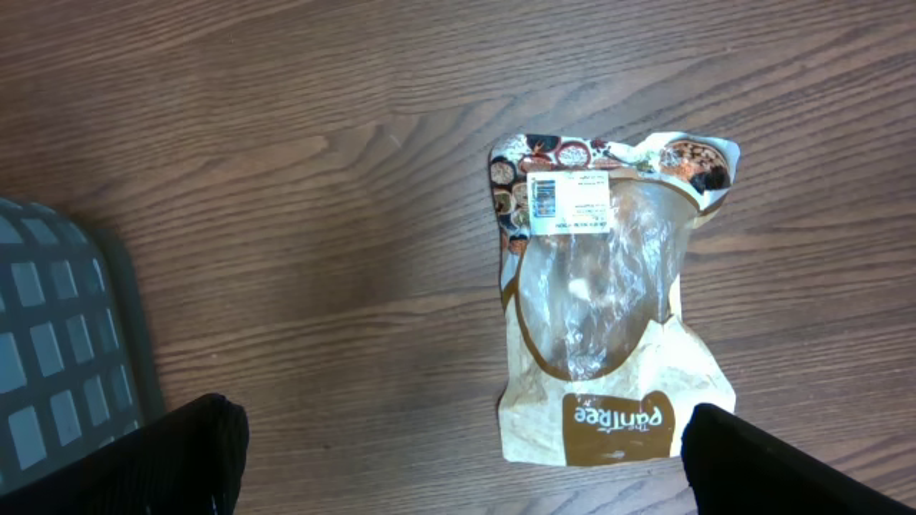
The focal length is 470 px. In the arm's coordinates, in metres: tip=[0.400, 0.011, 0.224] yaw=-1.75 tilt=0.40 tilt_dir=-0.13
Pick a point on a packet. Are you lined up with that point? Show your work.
Packet: pixel (603, 202)
Where the gripper would land: (463, 289)
Offset right in the picture ≈ 0.083 m
Offset up in the picture ≈ 0.058 m
Picture right, in the arm's axes = (cos(yaw), sin(yaw)) = (cos(-1.75), sin(-1.75)) = (-0.178, -0.984)
Picture up, in the arm's axes = (-sin(yaw), cos(yaw)) = (0.984, -0.178)
Move = offset right × picture right + offset up × picture up = 0.083 × (-0.178, -0.984) + 0.058 × (0.984, -0.178) = (0.042, -0.092) m
Target = tip + move = (0.400, 0.011) + (0.042, -0.092) = (0.442, -0.081) m
Distance to move = √(0.042² + (-0.092)²) = 0.101 m
Lined up (within 0.02 m)? 0.101 ≥ 0.02, so no
